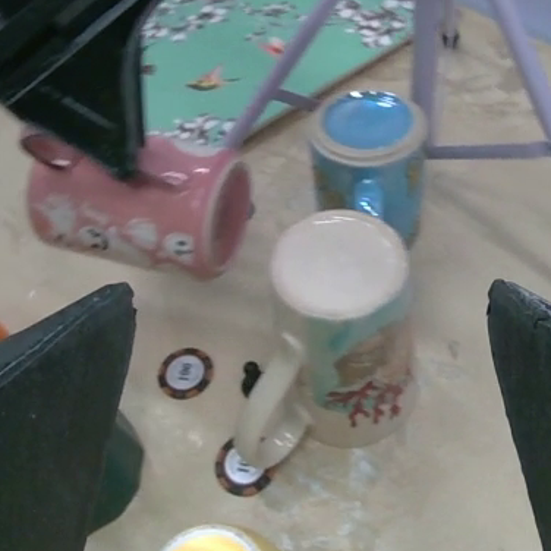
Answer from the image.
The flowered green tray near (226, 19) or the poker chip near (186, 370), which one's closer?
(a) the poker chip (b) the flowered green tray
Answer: (a) the poker chip
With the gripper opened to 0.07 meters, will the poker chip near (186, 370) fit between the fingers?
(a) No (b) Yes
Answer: (b) Yes
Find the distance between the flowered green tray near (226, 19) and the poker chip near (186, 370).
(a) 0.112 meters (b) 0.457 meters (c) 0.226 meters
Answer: (b) 0.457 meters
